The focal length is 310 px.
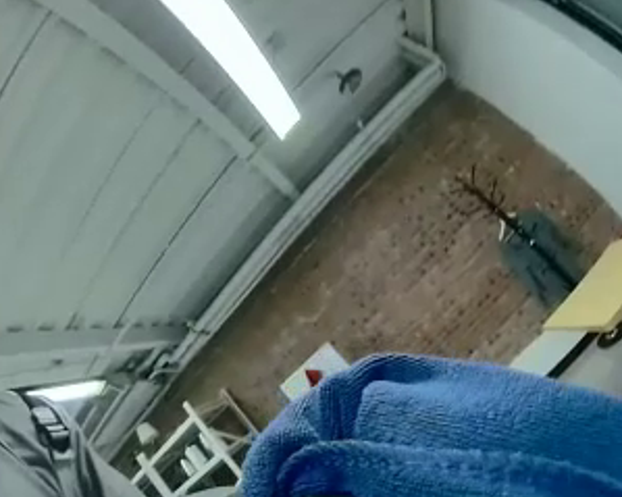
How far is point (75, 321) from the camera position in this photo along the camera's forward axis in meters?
2.08

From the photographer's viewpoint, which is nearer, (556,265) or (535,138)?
(556,265)

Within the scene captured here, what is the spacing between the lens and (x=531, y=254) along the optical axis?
235.6cm

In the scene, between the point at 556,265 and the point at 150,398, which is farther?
the point at 150,398

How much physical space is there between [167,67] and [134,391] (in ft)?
10.20

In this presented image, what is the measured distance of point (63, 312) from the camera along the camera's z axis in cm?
193.7

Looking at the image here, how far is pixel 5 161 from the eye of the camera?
45.33 inches

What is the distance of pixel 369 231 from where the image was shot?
303.9 cm

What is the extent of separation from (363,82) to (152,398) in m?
4.17

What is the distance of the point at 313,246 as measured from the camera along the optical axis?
125.50 inches

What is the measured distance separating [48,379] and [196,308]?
5.631 ft

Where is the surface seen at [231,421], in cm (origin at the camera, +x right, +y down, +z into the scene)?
(-83.5, 181.8, 293.0)

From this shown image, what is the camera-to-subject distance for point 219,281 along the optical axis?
11.109ft

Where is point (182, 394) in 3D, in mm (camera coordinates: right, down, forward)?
(-1548, 1698, 3278)

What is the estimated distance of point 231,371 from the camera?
3151 millimetres

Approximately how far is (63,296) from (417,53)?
3.59 meters

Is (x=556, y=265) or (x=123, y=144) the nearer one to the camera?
(x=123, y=144)

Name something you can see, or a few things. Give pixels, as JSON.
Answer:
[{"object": "cloth", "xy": [516, 452]}]
